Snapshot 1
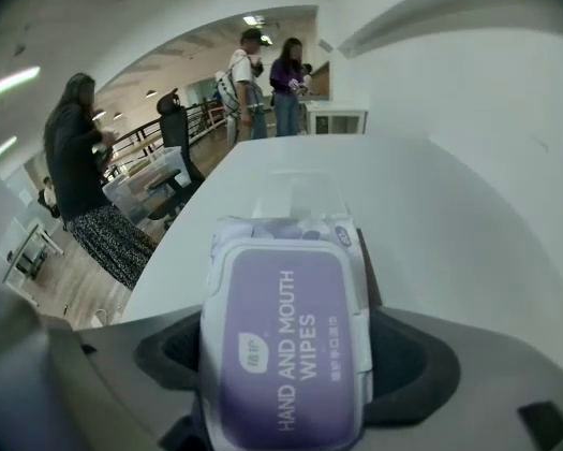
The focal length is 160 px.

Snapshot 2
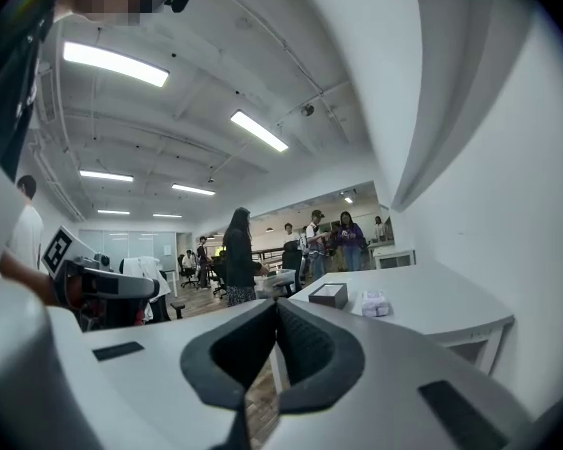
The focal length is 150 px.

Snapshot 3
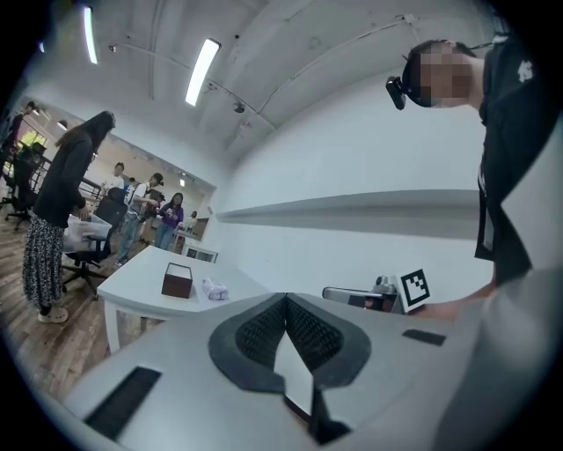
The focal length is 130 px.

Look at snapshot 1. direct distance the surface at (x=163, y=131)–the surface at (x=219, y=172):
117.8 cm
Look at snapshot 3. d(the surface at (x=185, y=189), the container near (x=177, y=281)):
745.7 cm
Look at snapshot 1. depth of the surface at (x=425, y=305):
16.2 cm
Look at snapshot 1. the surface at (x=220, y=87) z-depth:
131.2 cm
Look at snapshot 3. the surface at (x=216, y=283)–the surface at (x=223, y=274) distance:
48.8 cm
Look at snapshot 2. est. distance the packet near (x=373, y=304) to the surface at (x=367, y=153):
344.8 cm
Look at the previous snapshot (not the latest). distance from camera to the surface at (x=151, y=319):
95.1 cm
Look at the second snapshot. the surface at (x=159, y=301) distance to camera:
106.3 cm
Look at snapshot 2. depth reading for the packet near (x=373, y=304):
50.1 cm
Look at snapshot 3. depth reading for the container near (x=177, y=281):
46.1 cm
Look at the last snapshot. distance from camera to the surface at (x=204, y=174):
290.6 cm
